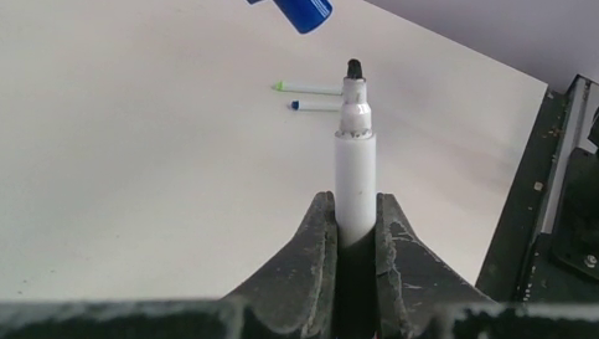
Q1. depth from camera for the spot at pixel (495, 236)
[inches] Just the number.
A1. 18.9

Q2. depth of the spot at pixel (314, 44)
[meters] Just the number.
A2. 0.672

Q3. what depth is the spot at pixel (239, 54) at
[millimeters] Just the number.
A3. 622

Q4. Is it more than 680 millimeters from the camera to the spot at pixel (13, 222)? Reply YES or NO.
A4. NO

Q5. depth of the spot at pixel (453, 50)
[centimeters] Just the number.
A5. 74.3

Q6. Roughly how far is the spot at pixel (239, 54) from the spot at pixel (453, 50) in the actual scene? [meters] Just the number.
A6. 0.316

